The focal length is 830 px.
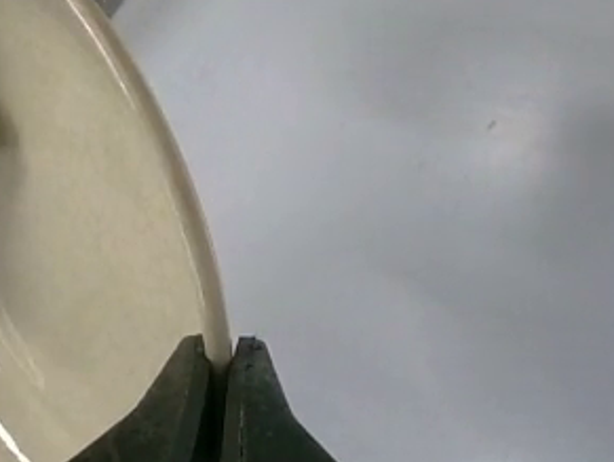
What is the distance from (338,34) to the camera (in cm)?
43.6

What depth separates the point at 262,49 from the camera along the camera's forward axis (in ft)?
1.556

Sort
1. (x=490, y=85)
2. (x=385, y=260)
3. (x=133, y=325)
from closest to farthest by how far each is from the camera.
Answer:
(x=133, y=325)
(x=490, y=85)
(x=385, y=260)

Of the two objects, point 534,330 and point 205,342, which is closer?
point 205,342

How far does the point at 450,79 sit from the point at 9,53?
0.244 metres

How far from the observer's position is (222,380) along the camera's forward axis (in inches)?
4.83

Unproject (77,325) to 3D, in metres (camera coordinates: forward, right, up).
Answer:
(0.192, -0.054, -0.022)

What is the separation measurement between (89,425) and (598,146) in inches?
9.31

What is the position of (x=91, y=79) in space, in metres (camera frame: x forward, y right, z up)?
(0.161, -0.042, 0.030)

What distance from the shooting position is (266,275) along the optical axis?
46.6cm

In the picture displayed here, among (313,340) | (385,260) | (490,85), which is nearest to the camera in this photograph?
(490,85)

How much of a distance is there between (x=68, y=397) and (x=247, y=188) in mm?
286

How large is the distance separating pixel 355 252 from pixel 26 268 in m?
0.237

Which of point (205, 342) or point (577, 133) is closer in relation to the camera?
point (205, 342)

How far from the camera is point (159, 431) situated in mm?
96

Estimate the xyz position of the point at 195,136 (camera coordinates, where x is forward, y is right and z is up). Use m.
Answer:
(0.513, -0.070, 0.059)

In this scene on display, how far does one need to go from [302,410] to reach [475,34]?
21.0cm

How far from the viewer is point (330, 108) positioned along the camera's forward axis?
43.8 cm

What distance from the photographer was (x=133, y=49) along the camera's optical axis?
0.562m

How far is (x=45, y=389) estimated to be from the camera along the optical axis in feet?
0.683

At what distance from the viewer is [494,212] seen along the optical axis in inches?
14.59

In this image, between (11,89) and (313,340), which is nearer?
(11,89)

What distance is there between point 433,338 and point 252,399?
29.0 centimetres
